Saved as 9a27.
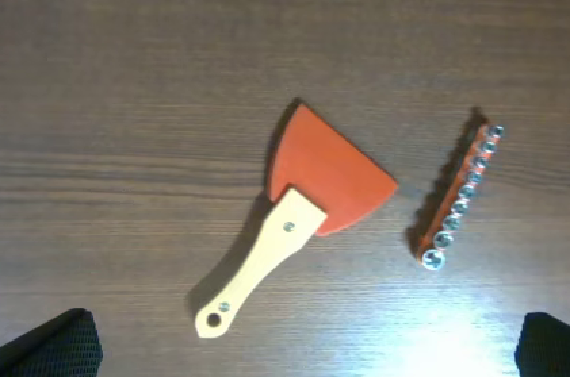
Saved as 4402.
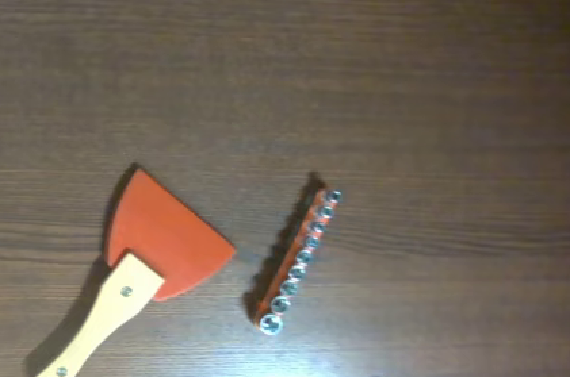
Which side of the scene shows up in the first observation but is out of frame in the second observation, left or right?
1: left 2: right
1: left

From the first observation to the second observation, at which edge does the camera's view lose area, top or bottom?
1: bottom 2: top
1: bottom

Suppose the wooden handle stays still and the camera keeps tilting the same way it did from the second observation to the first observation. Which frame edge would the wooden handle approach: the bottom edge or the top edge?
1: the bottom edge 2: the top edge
2: the top edge

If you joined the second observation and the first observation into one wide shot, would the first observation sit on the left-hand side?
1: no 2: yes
2: yes

